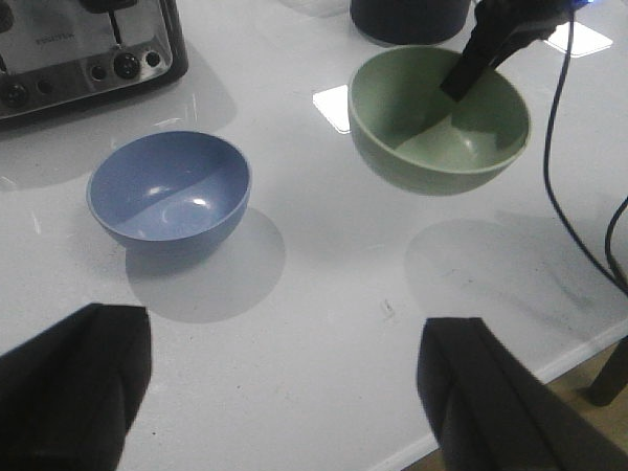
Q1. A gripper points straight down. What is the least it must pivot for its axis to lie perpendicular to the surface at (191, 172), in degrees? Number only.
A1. 55

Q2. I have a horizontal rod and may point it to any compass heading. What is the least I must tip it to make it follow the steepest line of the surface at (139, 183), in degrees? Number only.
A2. 60

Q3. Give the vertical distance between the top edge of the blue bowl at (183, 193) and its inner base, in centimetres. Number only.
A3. 5

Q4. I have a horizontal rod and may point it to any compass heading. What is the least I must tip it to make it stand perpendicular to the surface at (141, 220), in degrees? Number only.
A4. 72

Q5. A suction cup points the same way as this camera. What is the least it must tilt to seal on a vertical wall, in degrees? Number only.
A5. 49

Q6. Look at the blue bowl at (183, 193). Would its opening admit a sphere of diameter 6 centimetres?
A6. yes

